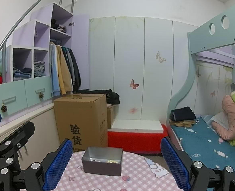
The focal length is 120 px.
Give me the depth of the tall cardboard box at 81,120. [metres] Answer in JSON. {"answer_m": 1.06}
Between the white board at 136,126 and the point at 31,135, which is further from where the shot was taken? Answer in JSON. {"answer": "white board at 136,126"}
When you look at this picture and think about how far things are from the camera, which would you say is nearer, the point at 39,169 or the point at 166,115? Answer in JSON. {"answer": "point at 39,169"}
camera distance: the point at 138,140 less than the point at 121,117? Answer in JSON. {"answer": true}
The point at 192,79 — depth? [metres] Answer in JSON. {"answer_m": 1.50}
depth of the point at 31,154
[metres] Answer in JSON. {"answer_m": 0.74}
